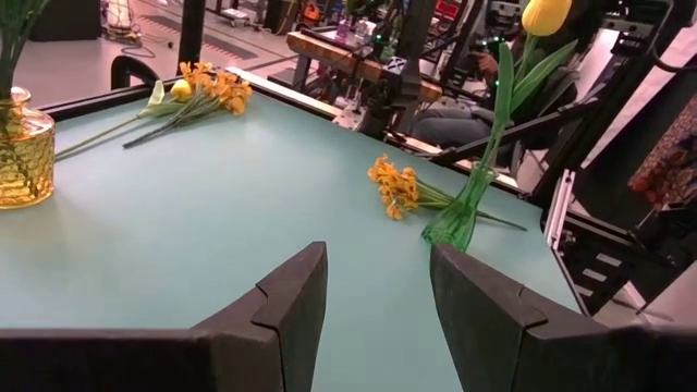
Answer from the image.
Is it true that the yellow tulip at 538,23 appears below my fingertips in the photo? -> no
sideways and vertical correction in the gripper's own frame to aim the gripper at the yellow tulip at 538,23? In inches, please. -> 6.3 inches right / 3.8 inches up
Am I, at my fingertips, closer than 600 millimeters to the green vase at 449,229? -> yes
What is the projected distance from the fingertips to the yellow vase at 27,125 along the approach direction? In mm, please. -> 215 millimeters
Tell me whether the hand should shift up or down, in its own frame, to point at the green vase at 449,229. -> down
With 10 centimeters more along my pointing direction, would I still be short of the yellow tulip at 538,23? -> yes
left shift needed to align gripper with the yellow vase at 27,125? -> yes
